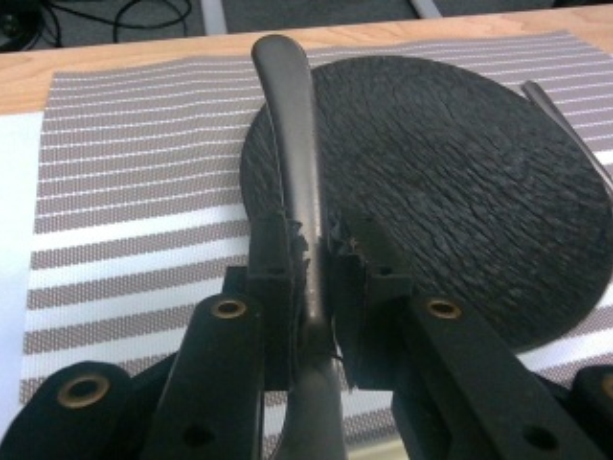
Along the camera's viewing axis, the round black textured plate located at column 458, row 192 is 25.7 cm out.
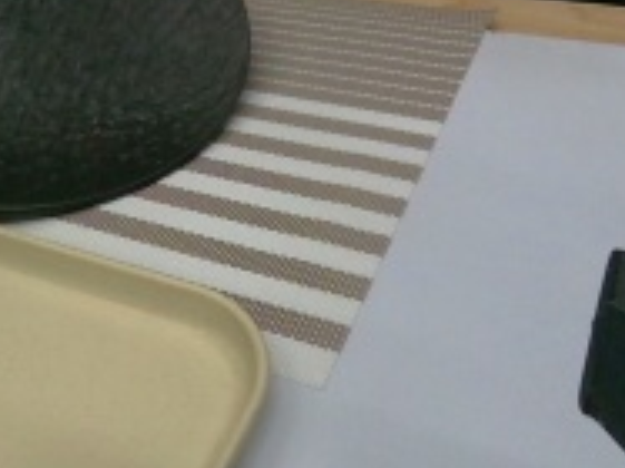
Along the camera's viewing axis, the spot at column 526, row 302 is 23.5 cm out.
